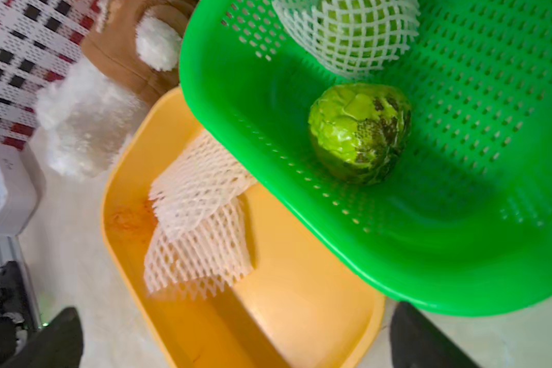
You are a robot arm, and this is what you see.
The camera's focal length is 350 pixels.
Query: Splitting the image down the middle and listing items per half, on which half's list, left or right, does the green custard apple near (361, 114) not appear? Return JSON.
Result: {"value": "left"}
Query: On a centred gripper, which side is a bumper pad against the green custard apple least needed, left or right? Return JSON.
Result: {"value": "left"}
